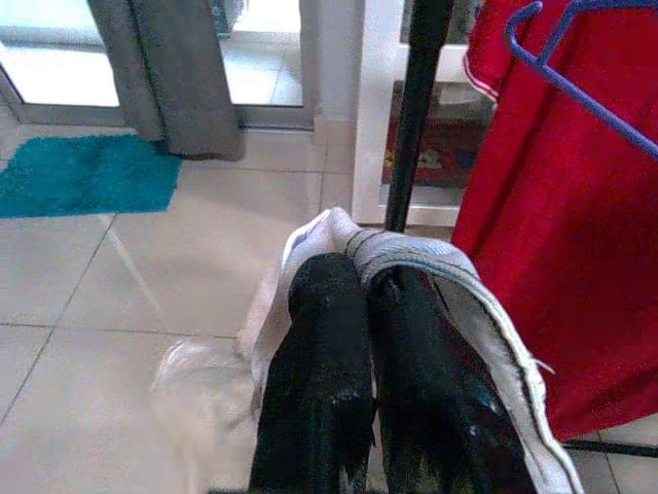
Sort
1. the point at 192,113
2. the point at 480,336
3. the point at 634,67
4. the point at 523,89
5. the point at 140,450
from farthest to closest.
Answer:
the point at 192,113, the point at 140,450, the point at 523,89, the point at 634,67, the point at 480,336

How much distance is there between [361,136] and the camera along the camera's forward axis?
0.81m

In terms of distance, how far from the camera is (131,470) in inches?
28.54

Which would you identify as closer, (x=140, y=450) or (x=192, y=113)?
(x=140, y=450)

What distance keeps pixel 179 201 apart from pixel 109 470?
64.0 cm

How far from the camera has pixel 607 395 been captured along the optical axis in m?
0.49

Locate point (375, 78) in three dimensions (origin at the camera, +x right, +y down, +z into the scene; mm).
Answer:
(74, -300, 726)

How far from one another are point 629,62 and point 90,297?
1020 millimetres

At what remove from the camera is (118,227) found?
104.8cm

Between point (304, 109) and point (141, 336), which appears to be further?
point (304, 109)

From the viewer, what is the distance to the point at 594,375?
1.571 ft

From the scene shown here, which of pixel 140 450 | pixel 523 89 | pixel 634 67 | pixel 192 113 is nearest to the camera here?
pixel 634 67

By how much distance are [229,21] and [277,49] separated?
13.9cm

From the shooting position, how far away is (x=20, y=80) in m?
1.23

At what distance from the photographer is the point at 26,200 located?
1099 millimetres

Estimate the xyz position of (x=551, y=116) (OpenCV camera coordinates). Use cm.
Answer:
(20.3, -12.4, 38.5)

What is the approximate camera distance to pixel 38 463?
2.411 ft

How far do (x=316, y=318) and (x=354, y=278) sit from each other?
14mm

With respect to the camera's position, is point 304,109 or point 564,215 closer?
point 564,215

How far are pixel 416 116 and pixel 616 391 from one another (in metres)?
0.40

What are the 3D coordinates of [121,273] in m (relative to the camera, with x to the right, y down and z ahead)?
(-0.497, 0.056, 0.967)

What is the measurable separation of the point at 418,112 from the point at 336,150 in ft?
2.96

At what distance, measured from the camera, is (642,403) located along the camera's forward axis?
47.2 cm
